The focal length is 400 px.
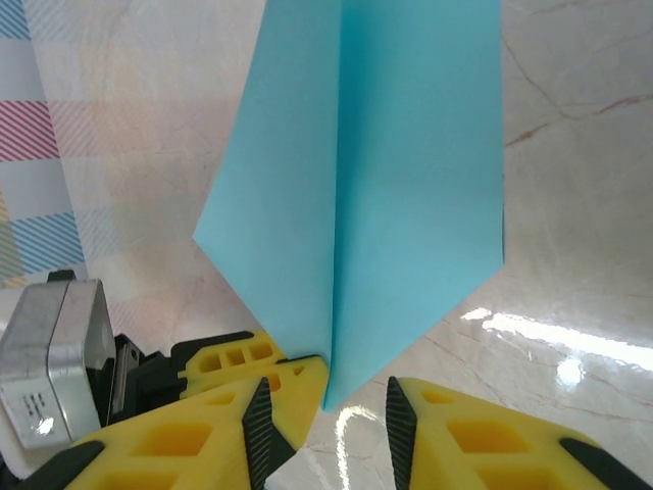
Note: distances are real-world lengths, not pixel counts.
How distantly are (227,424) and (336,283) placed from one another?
11.9cm

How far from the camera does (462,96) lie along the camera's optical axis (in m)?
0.123

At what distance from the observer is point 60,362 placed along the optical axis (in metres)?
0.114

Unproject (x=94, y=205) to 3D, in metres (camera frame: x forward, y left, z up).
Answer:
(0.500, 0.285, 0.051)

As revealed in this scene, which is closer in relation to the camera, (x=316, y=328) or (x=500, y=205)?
(x=500, y=205)

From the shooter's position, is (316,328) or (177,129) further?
(177,129)

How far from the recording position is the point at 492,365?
137mm

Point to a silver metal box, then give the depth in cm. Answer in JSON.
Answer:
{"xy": [52, 353], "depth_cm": 11.5}

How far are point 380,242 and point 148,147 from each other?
9.53 inches

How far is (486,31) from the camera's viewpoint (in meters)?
0.114

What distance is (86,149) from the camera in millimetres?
472

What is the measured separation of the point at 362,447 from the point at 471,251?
4.94 inches

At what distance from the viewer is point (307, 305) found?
174 millimetres

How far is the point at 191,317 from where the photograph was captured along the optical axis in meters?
0.338

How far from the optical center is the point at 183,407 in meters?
0.074

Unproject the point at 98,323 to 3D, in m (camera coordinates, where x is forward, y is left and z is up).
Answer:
(0.139, 0.078, -0.027)

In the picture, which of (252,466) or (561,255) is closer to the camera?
(252,466)

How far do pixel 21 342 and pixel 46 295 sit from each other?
2.2 centimetres
